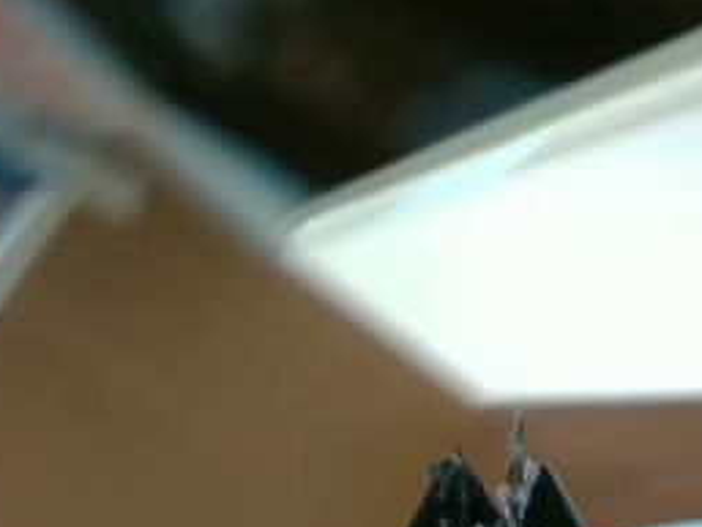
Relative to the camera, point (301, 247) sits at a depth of 110.2 centimeters.
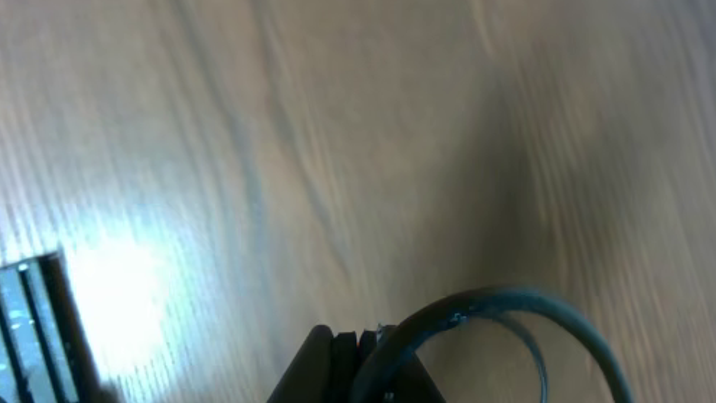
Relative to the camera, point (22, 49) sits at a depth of 34.5 centimeters.
